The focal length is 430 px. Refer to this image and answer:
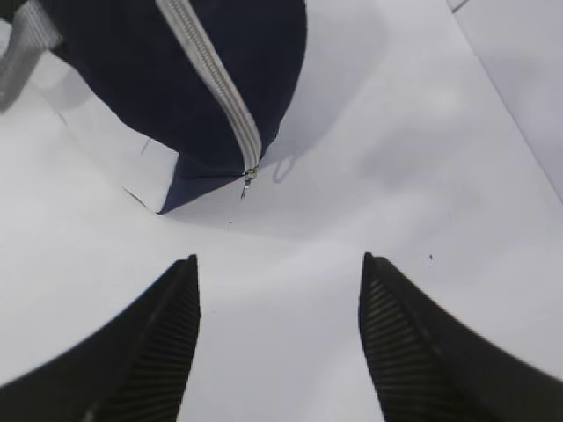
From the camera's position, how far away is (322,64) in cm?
45.6

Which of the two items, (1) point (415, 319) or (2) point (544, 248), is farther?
(2) point (544, 248)

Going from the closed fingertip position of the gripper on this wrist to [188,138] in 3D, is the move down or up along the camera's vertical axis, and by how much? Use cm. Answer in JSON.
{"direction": "up", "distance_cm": 5.7}

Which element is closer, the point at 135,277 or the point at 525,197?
the point at 135,277

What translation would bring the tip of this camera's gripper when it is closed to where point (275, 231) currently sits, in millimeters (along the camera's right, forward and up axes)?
(-6, 293, -10)

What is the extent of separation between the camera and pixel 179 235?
394mm

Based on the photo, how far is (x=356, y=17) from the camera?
1.566 ft

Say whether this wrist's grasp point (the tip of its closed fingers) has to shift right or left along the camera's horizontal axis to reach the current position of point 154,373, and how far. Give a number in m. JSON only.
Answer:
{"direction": "left", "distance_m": 0.023}

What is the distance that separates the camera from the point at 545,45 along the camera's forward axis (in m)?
0.42

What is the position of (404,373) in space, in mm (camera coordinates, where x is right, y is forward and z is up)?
(24, 86, -35)

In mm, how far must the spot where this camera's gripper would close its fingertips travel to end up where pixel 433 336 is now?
51

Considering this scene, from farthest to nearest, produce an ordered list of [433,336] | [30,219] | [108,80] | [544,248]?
[544,248] → [30,219] → [108,80] → [433,336]

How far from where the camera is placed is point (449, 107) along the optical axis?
485 millimetres

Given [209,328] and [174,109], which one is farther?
[209,328]

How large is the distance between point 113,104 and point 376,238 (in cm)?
30.1

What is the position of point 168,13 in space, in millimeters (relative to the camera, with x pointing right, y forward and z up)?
(-56, 210, 88)

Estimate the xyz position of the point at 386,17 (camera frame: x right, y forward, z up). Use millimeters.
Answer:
(115, 487, 200)

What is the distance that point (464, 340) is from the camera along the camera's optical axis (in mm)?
78

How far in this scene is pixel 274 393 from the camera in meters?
0.39

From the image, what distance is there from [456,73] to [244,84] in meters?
0.35

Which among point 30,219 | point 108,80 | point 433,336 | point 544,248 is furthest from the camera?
point 544,248

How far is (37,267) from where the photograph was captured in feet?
1.19

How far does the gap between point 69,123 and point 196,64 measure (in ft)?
0.73

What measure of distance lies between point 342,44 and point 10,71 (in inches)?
13.36

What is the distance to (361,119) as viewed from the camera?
457mm

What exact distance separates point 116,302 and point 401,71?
0.37m

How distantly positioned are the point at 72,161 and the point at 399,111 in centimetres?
33.0
